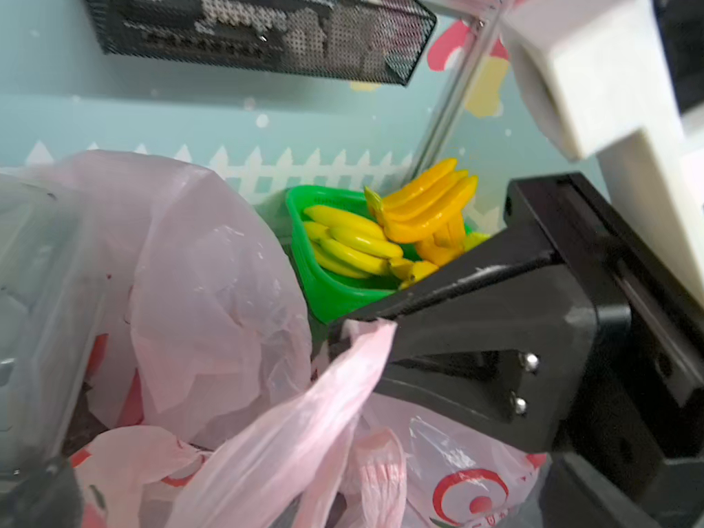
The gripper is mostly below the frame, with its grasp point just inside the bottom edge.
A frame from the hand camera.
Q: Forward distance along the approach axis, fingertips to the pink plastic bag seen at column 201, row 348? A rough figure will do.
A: 25 cm
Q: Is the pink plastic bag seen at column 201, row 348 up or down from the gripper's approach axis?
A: down
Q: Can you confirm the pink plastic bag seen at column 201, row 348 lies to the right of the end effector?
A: no
